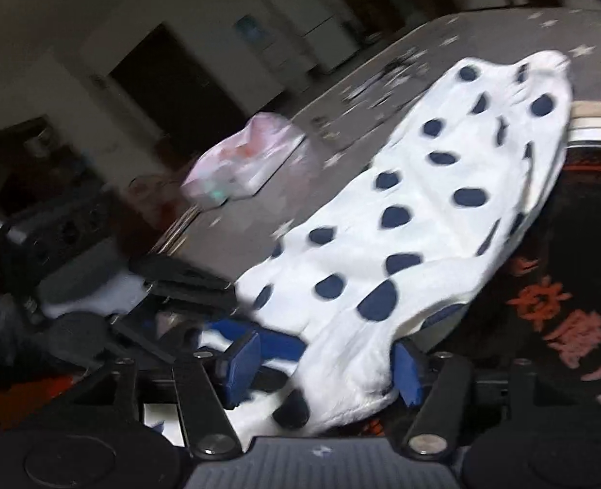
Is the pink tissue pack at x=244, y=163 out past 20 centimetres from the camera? yes
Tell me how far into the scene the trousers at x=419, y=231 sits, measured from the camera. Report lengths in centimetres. Roughly 20.0 centimetres from the viewpoint.
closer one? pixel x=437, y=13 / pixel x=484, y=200 The closer one is pixel x=484, y=200.
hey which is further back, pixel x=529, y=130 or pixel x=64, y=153 Pixel x=64, y=153 is the more distant one.
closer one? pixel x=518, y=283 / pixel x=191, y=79 Closer: pixel x=518, y=283
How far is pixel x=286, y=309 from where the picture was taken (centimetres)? I'd say 23.0 centimetres.
